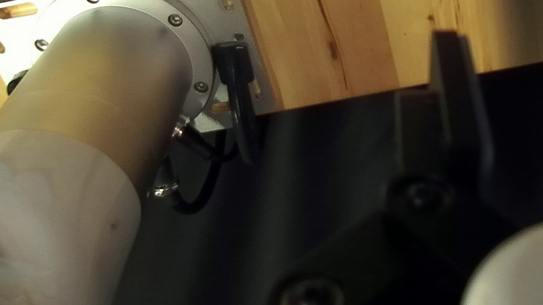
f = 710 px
Input: Between point <223, 29> and point <32, 190>, what's closest to the camera? Tell me briefly.
Output: Point <32, 190>, I think.
Input: From the camera's point of view, is point <99, 0> more than 200 millimeters away? Answer yes or no.
Output: Yes
Input: Where along the depth axis is point <79, 112>, counting from the camera in millimetres? Tell me briefly.
Output: 391 millimeters, roughly.
Input: Give the depth of point <538, 277> relative to the camera. (Unit: millimetres) Tell me briefly.
Output: That's 72 millimeters.
